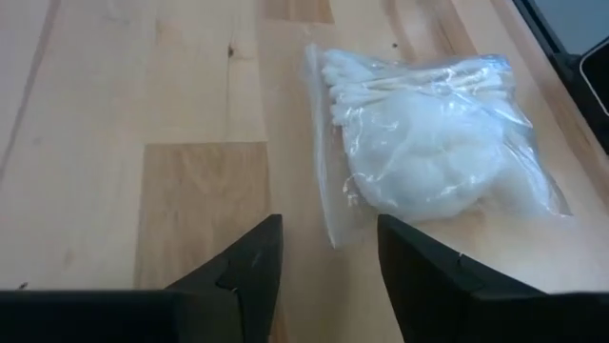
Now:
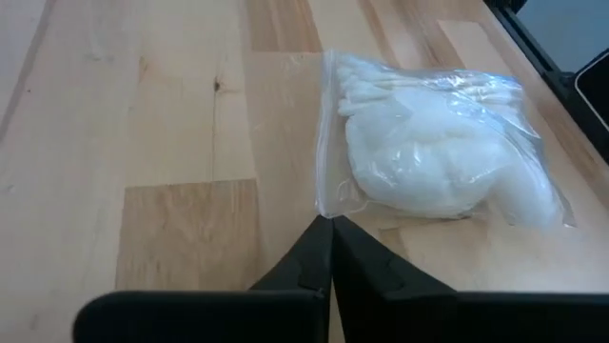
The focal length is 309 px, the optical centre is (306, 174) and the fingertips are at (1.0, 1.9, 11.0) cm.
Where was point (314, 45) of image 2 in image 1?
[326, 15]
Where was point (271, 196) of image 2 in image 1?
[280, 159]
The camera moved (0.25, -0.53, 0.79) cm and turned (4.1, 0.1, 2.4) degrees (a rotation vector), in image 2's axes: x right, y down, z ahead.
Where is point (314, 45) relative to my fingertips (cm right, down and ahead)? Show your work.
Match in image 1: (326, 15)
Lens distortion: small
Without the rotation = (326, 15) rotated by (-4.1, -0.1, -2.4) degrees = (319, 41)
Disparity in x = 319 - 314 = 5 px, too small to triangulate
Depth ~ 16.7 cm
Right of the camera = (x - centre x) * depth / focal length = (314 - 306) * 16.7 / 309 = 0.4 cm
Down from the camera = (y - centre y) * depth / focal length = (45 - 174) * 16.7 / 309 = -7.0 cm
Offset = (right, down, depth) - fingertips = (0.4, -7.0, 16.7) - (1.0, 1.9, 11.0) = (-0.6, -8.9, 5.7) cm
Between the fingers? no
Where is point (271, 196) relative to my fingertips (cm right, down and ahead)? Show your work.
Match in image 1: (280, 159)
Lens distortion: small
Without the rotation = (280, 159) rotated by (-4.1, -0.1, -2.4) degrees = (279, 182)
Disparity in y = 182 - 196 = -14 px
Pixels from centre = 182 - 174 = 8 px
Depth = (focal length * move down - pixels from centre * move ahead) / disparity = (309 * (-0.53) - 8 * 0.79) / (-14) = (-163.77 - 6.32) / (-14) = -170.09 / (-14) = 12.1 cm
Right of the camera = (x - centre x) * depth / focal length = (271 - 306) * 12.1 / 309 = -1.4 cm
Down from the camera = (y - centre y) * depth / focal length = (196 - 174) * 12.1 / 309 = 0.9 cm
Offset = (right, down, depth) - fingertips = (-1.4, 0.9, 12.1) - (1.0, 1.9, 11.0) = (-2.4, -1.0, 1.1) cm
Between the fingers? maybe
